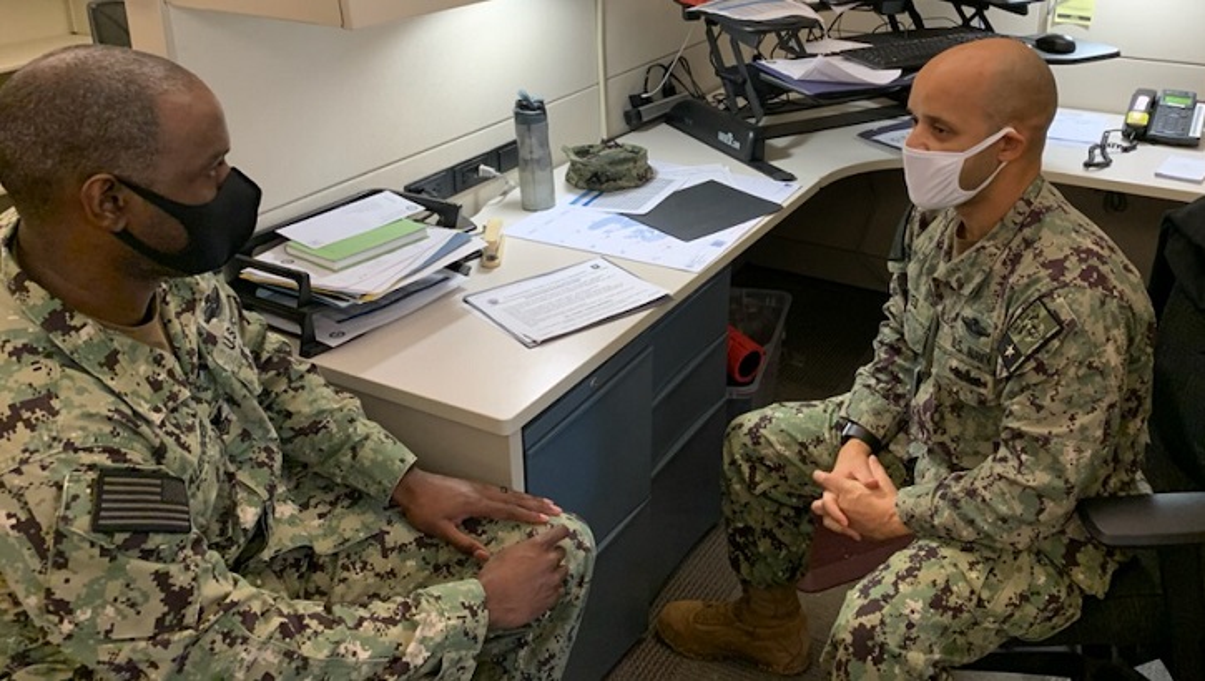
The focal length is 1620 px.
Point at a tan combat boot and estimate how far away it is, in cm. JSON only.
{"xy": [742, 630], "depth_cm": 282.7}
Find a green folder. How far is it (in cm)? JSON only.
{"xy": [363, 243], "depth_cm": 260.8}
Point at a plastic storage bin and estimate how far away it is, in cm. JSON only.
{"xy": [765, 333], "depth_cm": 339.9}
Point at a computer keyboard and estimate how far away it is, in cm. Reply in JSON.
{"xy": [913, 48], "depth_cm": 333.4}
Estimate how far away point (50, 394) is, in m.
2.006
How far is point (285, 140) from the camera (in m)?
2.657
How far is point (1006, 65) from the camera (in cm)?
232.4
